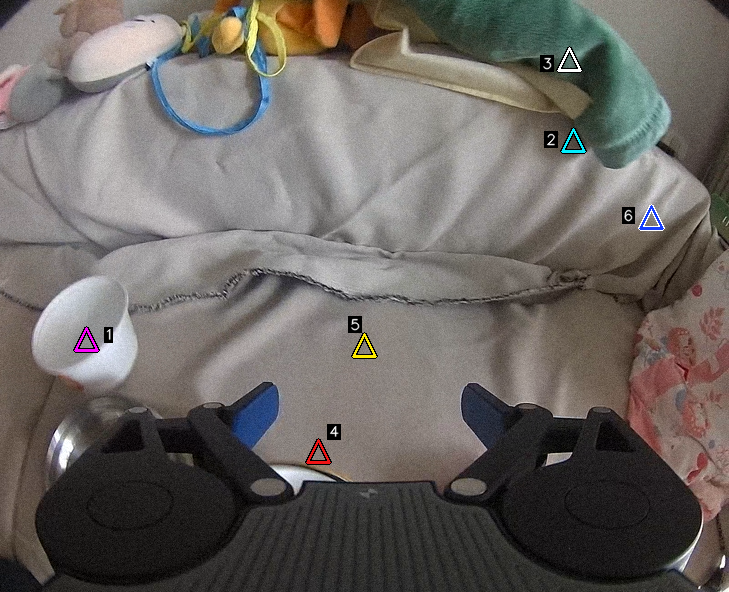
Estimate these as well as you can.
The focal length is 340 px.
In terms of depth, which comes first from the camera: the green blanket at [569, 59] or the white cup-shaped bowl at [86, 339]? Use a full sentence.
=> The green blanket at [569, 59] and the white cup-shaped bowl at [86, 339] differ in depth, and the closer of them is the green blanket.
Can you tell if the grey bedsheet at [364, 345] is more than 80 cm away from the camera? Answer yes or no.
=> No.
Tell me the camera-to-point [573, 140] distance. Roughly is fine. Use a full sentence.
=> Looking through the camera, point [573, 140] is about 36 cm away.
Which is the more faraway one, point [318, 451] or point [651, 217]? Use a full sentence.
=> Of point [318, 451] and point [651, 217], the more remote from the camera is point [651, 217].
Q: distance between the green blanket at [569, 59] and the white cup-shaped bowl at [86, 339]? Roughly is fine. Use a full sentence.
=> Taking depth into account, the green blanket at [569, 59] and the white cup-shaped bowl at [86, 339] are 65 cm apart.
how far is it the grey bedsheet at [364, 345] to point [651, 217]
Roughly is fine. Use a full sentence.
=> The actual distance between the grey bedsheet at [364, 345] and point [651, 217] is close to 53 cm.
